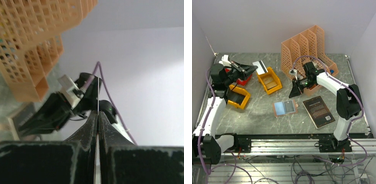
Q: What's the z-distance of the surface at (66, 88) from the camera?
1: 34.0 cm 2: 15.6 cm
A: 1
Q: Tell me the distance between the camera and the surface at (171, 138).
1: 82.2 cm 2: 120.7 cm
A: 1
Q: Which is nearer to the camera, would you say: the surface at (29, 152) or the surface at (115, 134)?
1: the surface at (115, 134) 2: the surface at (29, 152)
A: 2
